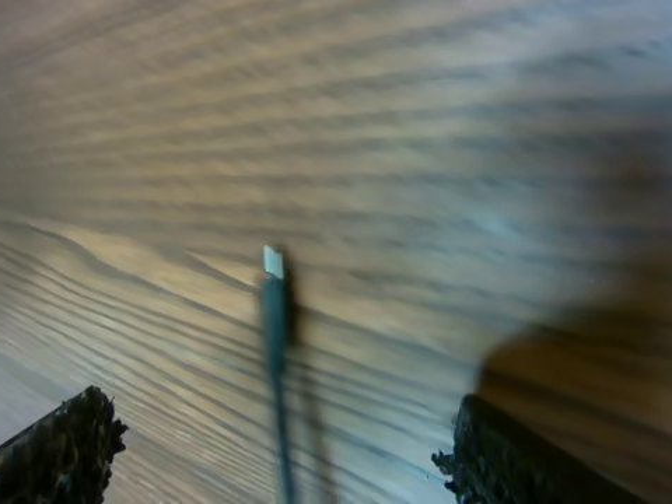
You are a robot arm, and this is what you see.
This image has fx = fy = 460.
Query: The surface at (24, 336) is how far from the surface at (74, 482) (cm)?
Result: 15.2
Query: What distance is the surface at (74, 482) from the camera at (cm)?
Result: 7.4
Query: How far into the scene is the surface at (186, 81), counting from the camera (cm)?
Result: 12.9
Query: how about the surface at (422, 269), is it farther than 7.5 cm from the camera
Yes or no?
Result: yes
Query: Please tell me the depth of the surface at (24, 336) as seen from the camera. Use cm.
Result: 19.1
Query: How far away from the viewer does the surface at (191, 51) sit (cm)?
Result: 12.7
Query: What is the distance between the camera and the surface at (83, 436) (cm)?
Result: 7.4
